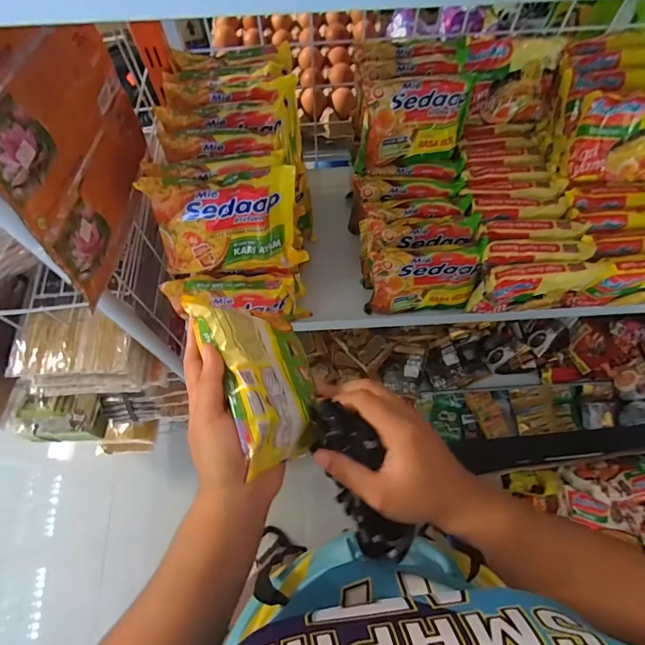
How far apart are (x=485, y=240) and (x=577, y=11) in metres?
0.538

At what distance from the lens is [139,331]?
515mm

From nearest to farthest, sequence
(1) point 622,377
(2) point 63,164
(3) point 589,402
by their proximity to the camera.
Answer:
(2) point 63,164 < (1) point 622,377 < (3) point 589,402

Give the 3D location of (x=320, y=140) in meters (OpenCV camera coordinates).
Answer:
(-0.003, -0.294, 0.668)

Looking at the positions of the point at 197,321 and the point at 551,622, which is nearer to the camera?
the point at 551,622

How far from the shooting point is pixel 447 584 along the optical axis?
341mm

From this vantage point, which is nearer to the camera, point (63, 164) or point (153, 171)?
point (63, 164)

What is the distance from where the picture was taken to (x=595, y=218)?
505 millimetres

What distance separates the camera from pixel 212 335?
0.320 metres

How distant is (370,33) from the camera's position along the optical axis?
2.306 feet

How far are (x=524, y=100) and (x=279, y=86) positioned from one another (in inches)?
12.69

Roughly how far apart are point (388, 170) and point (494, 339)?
0.506m

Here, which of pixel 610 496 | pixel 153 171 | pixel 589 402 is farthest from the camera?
pixel 589 402

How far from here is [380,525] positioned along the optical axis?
327mm

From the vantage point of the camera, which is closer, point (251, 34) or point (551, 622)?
point (551, 622)

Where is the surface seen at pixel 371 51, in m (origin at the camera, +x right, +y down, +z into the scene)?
(0.061, -0.336, 0.516)

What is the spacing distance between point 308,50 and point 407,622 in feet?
2.501

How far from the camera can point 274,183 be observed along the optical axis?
427 millimetres

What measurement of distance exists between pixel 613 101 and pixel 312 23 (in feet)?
1.648

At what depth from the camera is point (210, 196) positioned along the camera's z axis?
420mm

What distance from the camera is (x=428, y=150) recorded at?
20.68 inches

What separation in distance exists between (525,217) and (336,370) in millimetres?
511

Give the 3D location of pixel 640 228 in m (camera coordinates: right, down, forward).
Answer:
(0.381, -0.113, 0.496)
